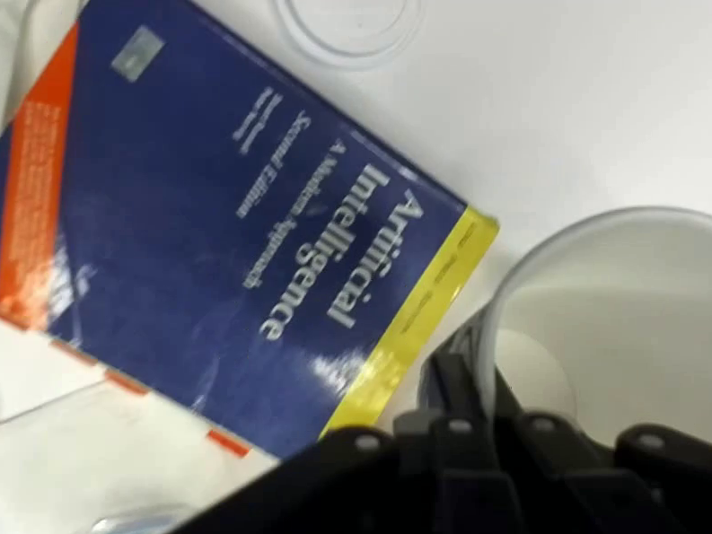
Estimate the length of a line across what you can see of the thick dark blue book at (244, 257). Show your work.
True size ~ 23.0 cm
Edges: (20, 110), (409, 366)
Size in pixels = sqrt((409 - 20)**2 + (366 - 110)**2) = 466 px
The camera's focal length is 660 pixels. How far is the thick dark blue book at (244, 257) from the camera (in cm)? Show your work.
Distance from the camera = focal length * true size / size in pixels = 660 * 23.0 / 466 = 32.6 cm
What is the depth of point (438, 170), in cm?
40.8
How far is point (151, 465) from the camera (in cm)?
39.8
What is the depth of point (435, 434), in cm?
12.4
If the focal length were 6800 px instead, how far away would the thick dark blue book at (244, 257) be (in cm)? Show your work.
Distance from the camera = focal length * true size / size in pixels = 6800 * 23.0 / 466 = 335.6 cm
